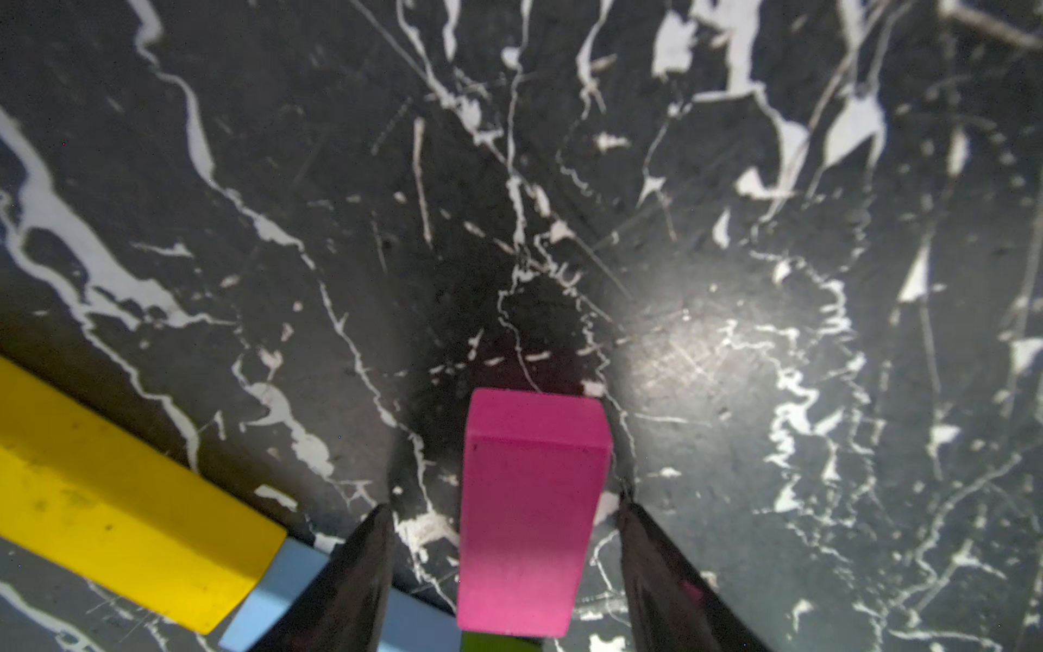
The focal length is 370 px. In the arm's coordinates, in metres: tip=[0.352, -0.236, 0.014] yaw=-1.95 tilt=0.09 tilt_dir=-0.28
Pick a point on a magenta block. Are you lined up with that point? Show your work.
Magenta block: pixel (531, 508)
Spot straight below the gripper: (510, 524)
Offset right in the image ≈ 0.004 m
Offset up in the image ≈ 0.021 m
Image right, in the arm's axes = (cos(yaw), sin(yaw)) = (cos(-1.95), sin(-1.95)) = (-0.370, -0.929)
Image up, in the arm's axes = (-sin(yaw), cos(yaw)) = (0.929, -0.370)
Move = offset right × image right + offset up × image up = 0.004 × (-0.370, -0.929) + 0.021 × (0.929, -0.370) = (0.018, -0.011) m
Target = tip + move = (0.352, -0.236) + (0.018, -0.011) = (0.370, -0.247) m
Distance to move = √(0.018² + (-0.011)²) = 0.021 m
Lined up (within 0.02 m)? 0.021 ≥ 0.02, so no
